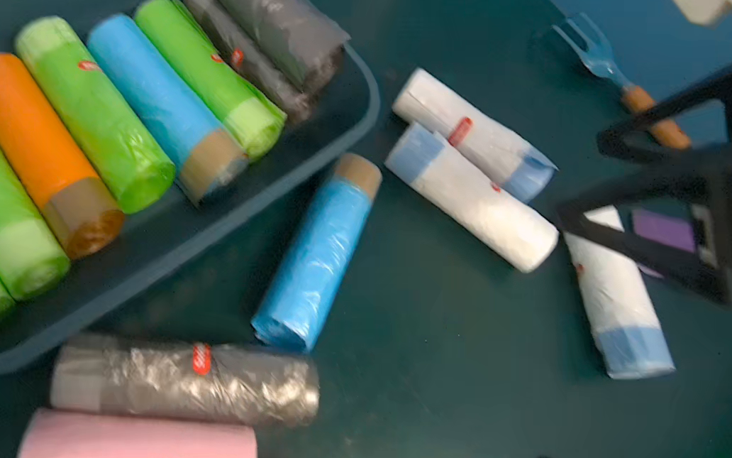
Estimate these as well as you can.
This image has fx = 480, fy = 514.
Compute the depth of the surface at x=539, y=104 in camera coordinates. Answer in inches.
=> About 21.7 inches.
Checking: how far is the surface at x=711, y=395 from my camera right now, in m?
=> Estimated at 0.476 meters.
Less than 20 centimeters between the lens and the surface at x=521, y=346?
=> no
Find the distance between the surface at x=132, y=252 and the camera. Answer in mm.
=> It's 311 millimeters away.
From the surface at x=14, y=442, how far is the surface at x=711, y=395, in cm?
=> 53.8 centimeters or so.
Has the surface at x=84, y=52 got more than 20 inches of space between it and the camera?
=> no
